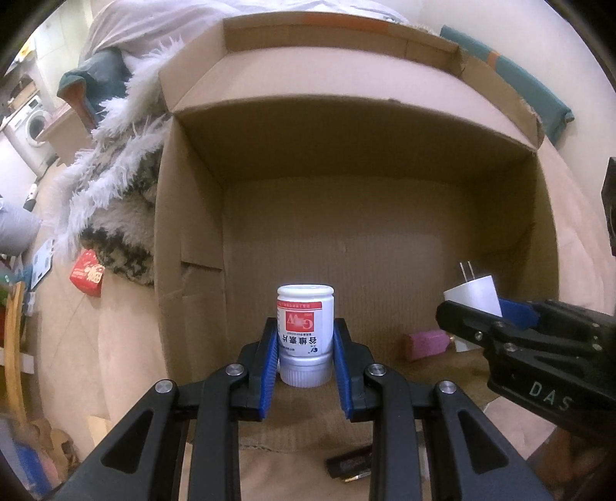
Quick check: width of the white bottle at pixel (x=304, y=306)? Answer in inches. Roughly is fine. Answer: ~1 inch
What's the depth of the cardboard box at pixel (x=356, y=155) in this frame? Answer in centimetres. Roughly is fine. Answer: ~17 centimetres
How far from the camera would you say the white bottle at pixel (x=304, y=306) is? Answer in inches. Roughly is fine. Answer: ~4 inches
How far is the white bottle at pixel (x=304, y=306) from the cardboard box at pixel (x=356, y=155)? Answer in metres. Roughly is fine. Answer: ~0.13 metres
